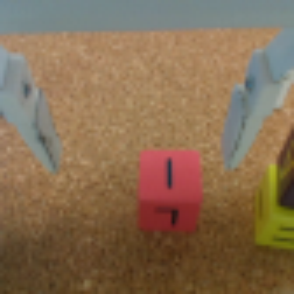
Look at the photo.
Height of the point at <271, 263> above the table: 0.0 cm
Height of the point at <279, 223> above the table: 3.2 cm
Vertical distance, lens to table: 20.5 cm
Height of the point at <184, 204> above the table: 3.3 cm
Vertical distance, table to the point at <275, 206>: 3.7 cm
